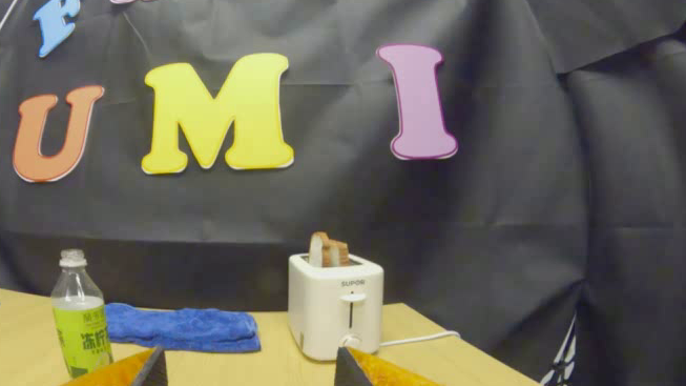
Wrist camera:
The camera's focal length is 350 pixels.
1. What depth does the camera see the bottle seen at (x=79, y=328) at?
Roughly 9.3 in.
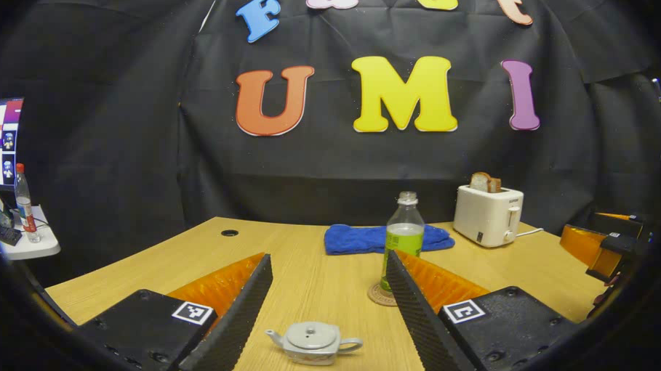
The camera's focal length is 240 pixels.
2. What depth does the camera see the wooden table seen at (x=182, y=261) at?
Roughly 17.1 in.
